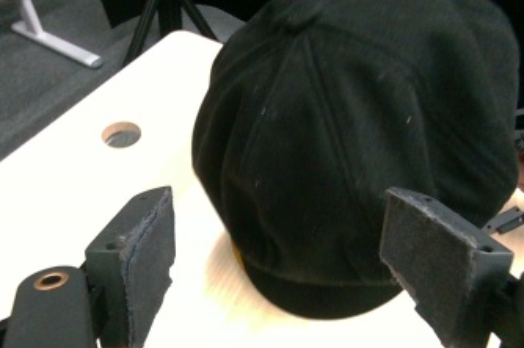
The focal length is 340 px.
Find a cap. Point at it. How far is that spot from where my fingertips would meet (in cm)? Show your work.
Where the fingertips would meet: pixel (280, 207), depth ≈ 11.2 cm
Cap: pixel (364, 141), depth ≈ 15.8 cm
Forward = object depth - fingertip depth = 15.8 - 11.2 = 4.6 cm
Right of the fingertips ≈ 4.4 cm
Down from the fingertips ≈ -2.8 cm
Total distance = √(forward² + right² + down²) = √(4.6² + 4.4² + (-2.8)²) = 7.0 cm
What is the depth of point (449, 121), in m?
0.168
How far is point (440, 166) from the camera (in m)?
0.178
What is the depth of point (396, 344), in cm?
31.6
